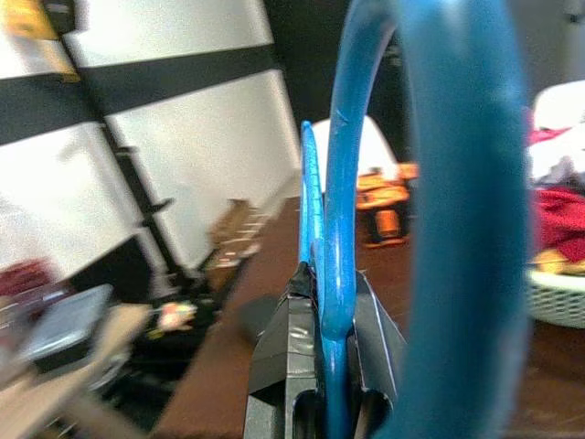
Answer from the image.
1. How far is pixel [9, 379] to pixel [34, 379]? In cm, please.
Estimated: 4.9 centimeters.
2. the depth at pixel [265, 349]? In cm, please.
That's 7.1 centimeters.
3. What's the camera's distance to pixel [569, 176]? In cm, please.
Estimated at 36.9 centimeters.
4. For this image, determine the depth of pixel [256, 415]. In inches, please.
Approximately 2.4 inches.
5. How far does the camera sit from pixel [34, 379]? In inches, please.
I'd estimate 21.0 inches.
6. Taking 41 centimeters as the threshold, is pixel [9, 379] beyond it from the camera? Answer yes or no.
Yes
